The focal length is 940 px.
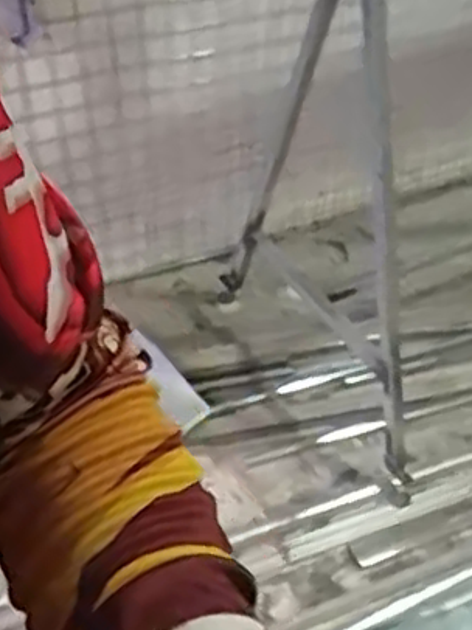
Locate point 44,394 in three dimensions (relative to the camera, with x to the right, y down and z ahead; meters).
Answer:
(-0.075, 0.032, 0.369)

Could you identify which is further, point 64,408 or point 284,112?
point 284,112

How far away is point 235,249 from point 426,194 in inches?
19.66

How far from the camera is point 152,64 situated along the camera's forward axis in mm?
1760

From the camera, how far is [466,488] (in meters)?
1.60

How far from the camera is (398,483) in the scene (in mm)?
1582

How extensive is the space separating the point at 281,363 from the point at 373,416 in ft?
0.79

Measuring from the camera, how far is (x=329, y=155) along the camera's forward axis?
2049mm

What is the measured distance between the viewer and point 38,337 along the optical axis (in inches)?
13.97

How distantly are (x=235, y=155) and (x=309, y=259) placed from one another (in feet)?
1.31

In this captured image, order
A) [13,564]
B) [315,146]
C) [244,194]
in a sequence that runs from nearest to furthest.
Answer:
[13,564]
[244,194]
[315,146]

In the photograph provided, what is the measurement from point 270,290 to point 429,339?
32.8 cm

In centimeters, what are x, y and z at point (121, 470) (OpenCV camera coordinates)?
(-4.5, 6.1, 36.6)

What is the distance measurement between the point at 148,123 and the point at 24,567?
1541 mm

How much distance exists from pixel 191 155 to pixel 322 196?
36.8 cm

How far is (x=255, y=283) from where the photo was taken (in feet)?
6.15

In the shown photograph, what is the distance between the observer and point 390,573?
4.997 feet

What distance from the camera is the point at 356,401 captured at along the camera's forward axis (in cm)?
167.7

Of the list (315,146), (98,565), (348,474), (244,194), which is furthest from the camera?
(315,146)

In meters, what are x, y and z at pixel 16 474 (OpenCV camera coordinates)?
(-0.088, 0.064, 0.377)

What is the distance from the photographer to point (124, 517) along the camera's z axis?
35.2 cm

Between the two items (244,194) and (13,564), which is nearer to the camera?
(13,564)

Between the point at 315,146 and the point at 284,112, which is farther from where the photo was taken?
the point at 315,146
